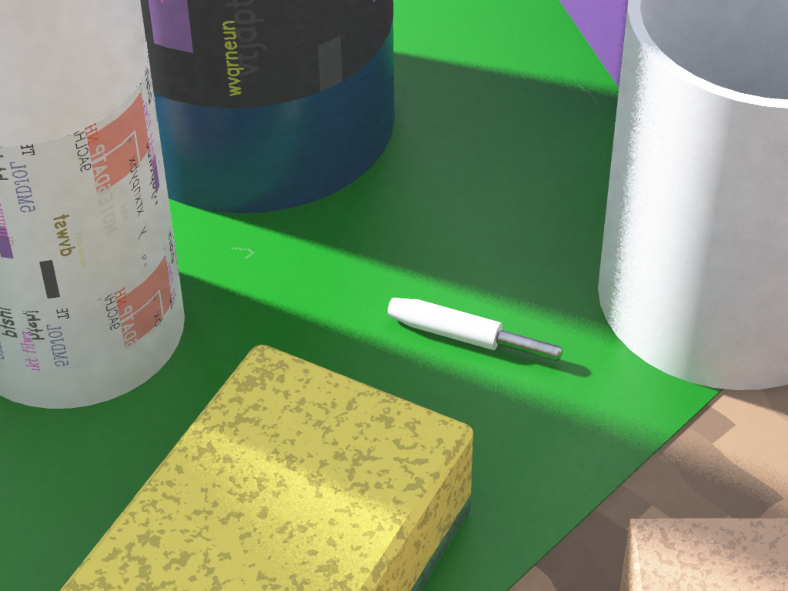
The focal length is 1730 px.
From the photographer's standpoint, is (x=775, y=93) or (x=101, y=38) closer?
(x=101, y=38)

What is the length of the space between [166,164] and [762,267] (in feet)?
0.584

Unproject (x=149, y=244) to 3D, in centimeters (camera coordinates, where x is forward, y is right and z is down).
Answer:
(43.7, -6.2, -1.3)

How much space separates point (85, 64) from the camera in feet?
1.266

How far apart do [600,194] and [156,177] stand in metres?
0.146

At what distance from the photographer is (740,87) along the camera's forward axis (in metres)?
0.473

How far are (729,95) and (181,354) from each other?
6.55 inches

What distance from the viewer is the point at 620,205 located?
445 millimetres

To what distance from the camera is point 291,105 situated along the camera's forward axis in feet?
1.585

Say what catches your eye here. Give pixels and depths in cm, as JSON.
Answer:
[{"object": "plug", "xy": [466, 327], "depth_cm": 46.6}]

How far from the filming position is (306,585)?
0.378m

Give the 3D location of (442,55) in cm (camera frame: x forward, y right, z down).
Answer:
(56.0, 1.6, -7.8)

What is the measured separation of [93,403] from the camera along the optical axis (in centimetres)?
45.7

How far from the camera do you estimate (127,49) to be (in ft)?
1.300

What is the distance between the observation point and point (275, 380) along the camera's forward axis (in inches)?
16.51

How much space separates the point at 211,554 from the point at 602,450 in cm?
11.4

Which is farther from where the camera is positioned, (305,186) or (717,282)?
(305,186)

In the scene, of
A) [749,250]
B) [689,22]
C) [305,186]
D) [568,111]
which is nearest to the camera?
[749,250]
